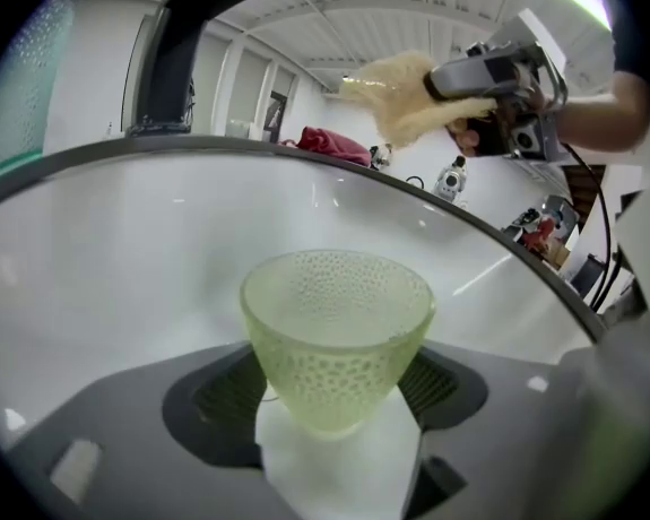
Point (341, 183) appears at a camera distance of 9 inches.
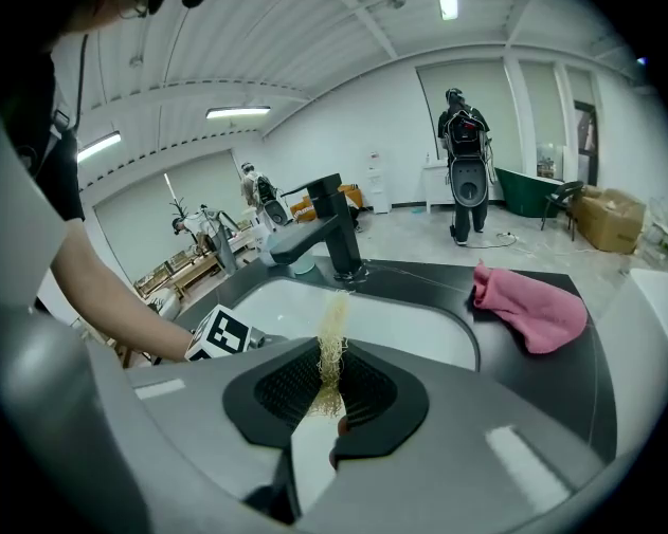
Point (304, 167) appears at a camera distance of 142 inches.
